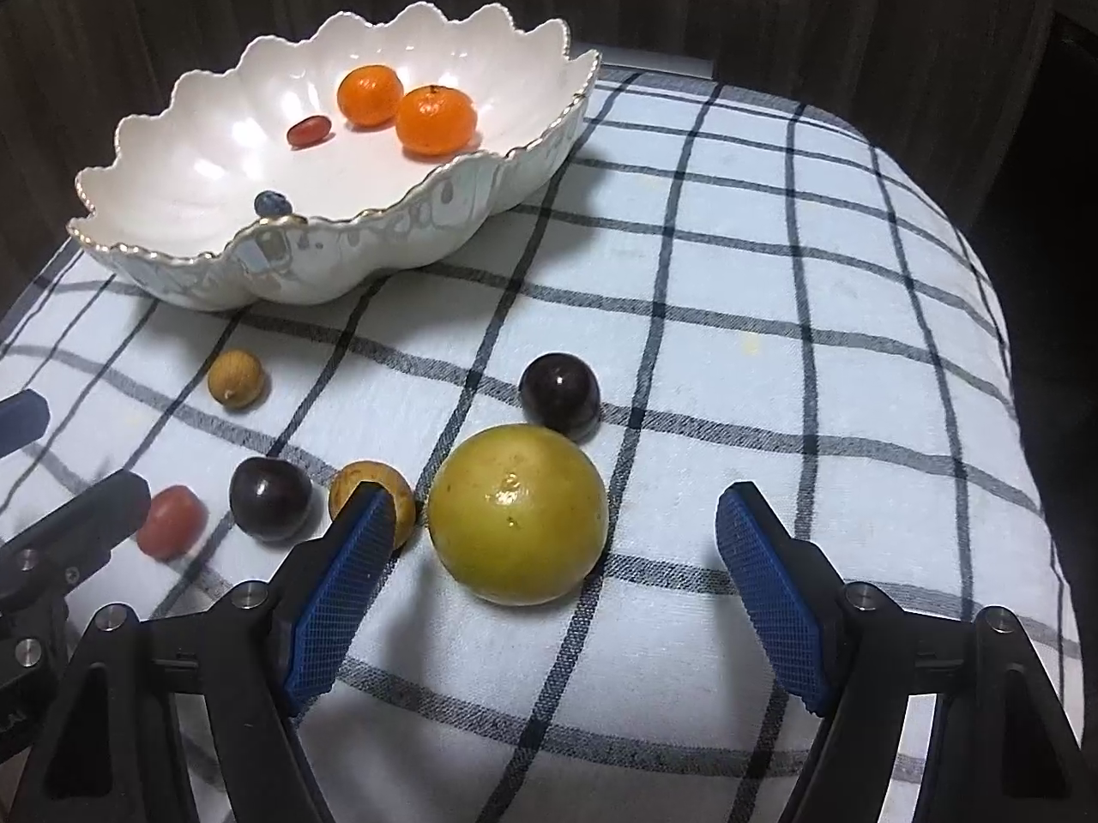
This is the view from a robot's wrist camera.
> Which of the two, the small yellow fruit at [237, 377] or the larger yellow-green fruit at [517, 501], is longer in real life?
The larger yellow-green fruit
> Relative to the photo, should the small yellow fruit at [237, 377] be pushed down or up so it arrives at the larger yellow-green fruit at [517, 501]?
Down
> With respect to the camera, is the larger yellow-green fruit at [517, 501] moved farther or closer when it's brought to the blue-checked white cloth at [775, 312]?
Farther
